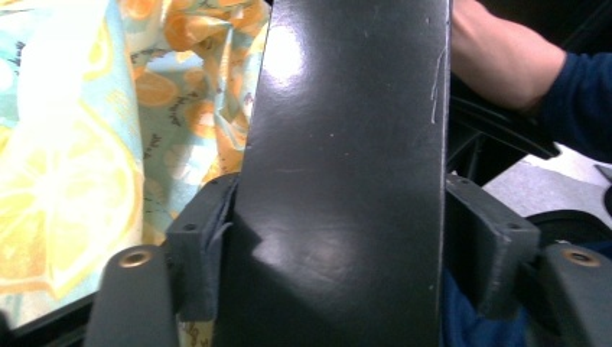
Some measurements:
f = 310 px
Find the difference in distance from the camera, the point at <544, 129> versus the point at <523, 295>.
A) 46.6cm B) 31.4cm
B)
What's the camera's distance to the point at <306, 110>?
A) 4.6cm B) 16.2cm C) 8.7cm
C)
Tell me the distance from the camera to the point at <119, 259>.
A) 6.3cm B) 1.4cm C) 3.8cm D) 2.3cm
A)
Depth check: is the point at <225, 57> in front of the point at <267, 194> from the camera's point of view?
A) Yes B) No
B)
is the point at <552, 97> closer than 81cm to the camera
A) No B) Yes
B)
